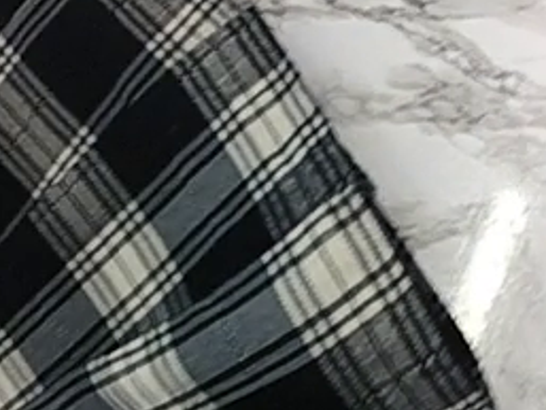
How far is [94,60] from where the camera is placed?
305 mm

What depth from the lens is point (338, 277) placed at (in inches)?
9.96

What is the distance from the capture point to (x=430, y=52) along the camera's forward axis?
12.19 inches

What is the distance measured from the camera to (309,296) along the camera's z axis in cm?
25.4

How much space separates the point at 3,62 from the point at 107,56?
0.180 ft

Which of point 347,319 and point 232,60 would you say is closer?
point 347,319

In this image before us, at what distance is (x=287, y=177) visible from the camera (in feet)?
0.881

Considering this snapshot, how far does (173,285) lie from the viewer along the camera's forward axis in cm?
27.6

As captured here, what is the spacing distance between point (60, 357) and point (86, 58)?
0.421 feet

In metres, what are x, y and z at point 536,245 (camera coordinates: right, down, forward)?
(0.103, 0.014, 0.275)

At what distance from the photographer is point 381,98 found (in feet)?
1.014

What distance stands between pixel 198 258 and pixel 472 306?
0.351 ft

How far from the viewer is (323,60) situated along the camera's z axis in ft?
1.054

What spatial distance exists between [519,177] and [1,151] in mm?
223

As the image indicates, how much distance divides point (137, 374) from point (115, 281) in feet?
0.128

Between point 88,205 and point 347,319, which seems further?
point 88,205

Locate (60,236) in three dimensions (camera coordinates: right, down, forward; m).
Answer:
(-0.089, 0.013, 0.299)

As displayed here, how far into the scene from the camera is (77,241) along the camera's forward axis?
0.297 m

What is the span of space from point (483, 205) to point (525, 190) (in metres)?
0.019

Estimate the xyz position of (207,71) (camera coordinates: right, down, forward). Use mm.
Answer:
(-26, -54, 290)
